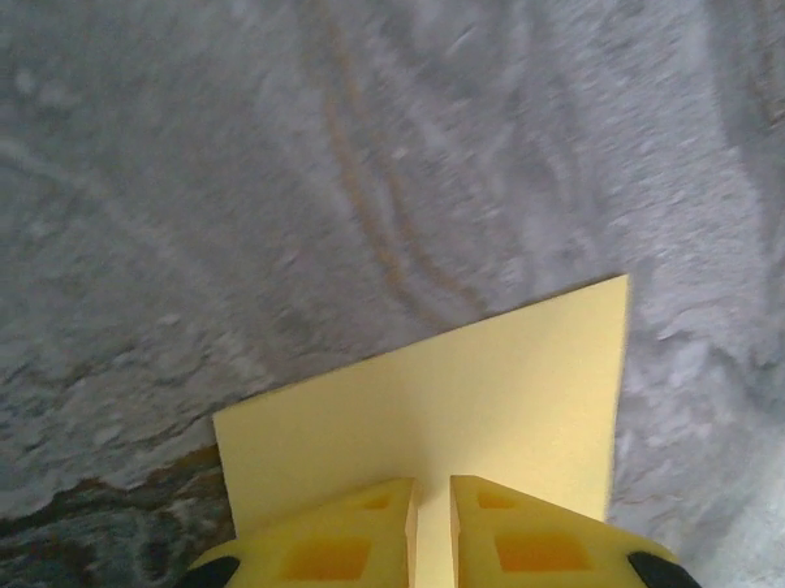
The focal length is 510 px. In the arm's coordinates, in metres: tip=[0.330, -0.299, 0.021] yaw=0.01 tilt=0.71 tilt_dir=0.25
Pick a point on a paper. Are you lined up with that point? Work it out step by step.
Paper: pixel (504, 398)
Where the gripper would land, going straight down: (413, 490)
Offset right in the picture ≈ 0.024 m
Offset up in the picture ≈ 0.012 m
Picture right, in the arm's axes = (cos(yaw), sin(yaw)) = (cos(0.01), sin(0.01)) = (1.000, 0.010)
Picture up, in the arm's axes = (-sin(yaw), cos(yaw)) = (-0.010, 1.000)
Move = offset right × picture right + offset up × picture up = 0.024 × (1.000, 0.010) + 0.012 × (-0.010, 1.000) = (0.024, 0.012) m
Target = tip + move = (0.330, -0.299) + (0.024, 0.012) = (0.354, -0.287) m
Length of the move = √(0.024² + 0.012²) = 0.027 m
Lined up (within 0.02 m)? 0.027 ≥ 0.02, so no
